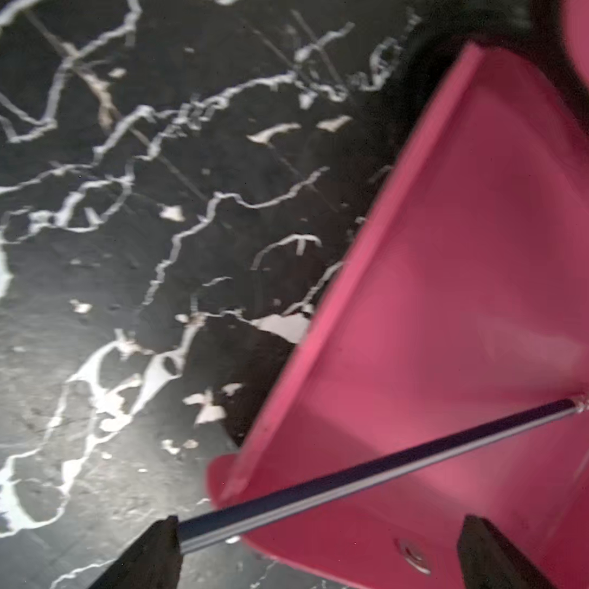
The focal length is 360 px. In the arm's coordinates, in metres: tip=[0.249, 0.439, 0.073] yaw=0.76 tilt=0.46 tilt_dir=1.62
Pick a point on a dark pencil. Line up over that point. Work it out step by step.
Dark pencil: at (381, 467)
Spot straight below the gripper: (314, 514)
Offset right in the image ≈ 0.022 m
Offset up in the image ≈ 0.008 m
Image right, in the arm's axes = (cos(yaw), sin(yaw)) = (cos(0.76), sin(0.76)) = (0.725, 0.689)
Image up, in the arm's axes = (-sin(yaw), cos(yaw)) = (-0.689, 0.725)
Move = offset right * image right + offset up * image up = 0.022 * (0.725, 0.689) + 0.008 * (-0.689, 0.725) = (0.010, 0.021) m
New position = tip + move = (0.249, 0.439) + (0.010, 0.021) = (0.259, 0.460) m
Length of the move = sqrt(0.010^2 + 0.021^2) = 0.023 m
Lined up before the move (within 0.02 m)? 0.023 >= 0.02, so no
